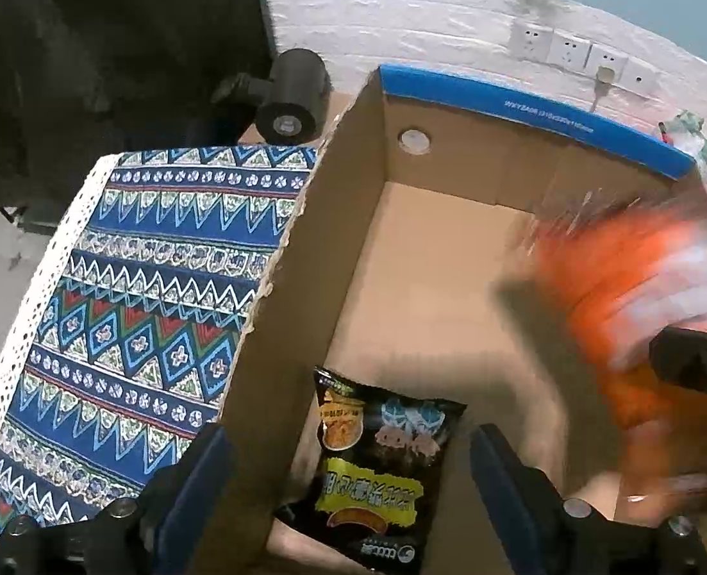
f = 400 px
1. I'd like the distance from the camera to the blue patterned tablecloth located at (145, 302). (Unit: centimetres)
29.0 centimetres.
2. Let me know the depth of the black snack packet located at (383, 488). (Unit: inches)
7.2 inches from the camera.
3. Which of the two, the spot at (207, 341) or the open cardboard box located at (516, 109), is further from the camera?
The spot at (207, 341), by depth.
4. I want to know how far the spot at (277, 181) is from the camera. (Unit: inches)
Maybe 12.9 inches.
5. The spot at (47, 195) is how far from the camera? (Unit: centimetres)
Estimated at 54.4 centimetres.
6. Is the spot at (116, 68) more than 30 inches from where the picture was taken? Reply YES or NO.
NO
